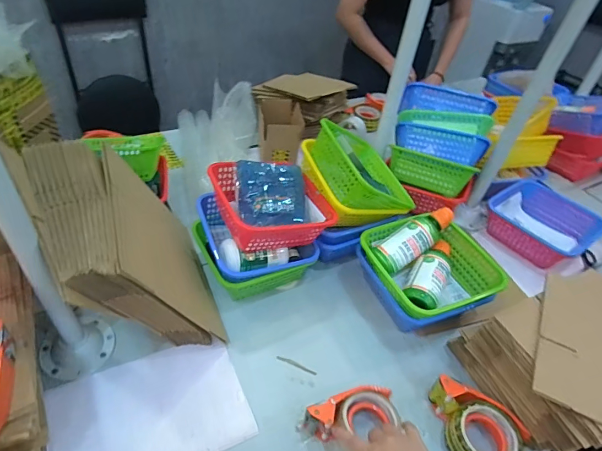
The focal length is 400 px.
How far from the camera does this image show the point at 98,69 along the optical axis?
151.3cm

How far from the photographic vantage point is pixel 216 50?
69.55 inches

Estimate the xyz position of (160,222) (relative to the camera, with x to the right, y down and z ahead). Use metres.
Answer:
(-0.279, -0.006, 0.769)

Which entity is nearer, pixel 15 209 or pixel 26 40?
pixel 15 209

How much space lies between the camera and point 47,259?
0.510 m

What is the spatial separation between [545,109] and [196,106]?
4.503 feet

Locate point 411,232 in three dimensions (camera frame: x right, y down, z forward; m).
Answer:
(0.223, 0.015, 0.837)

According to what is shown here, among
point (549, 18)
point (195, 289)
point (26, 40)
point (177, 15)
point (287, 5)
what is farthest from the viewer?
point (549, 18)

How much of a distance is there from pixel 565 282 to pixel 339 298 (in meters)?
0.432

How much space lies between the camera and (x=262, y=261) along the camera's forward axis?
0.800 meters

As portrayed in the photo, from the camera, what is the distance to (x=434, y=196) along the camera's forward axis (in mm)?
1029

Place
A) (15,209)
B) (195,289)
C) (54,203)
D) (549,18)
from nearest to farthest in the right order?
1. (15,209)
2. (54,203)
3. (195,289)
4. (549,18)

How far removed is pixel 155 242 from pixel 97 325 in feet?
0.720

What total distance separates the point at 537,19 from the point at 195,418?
2414mm

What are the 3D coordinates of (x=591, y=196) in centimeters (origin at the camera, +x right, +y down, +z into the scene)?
(92.9, -9.3, 135.6)

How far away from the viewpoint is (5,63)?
2.411 feet

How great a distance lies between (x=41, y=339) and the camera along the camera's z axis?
69.7 cm

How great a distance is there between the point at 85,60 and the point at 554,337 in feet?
5.584

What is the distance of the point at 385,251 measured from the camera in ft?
2.716

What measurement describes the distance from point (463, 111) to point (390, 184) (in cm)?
25.6

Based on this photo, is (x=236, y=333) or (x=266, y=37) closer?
(x=236, y=333)

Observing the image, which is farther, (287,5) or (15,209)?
(287,5)

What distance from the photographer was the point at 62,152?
2.259ft
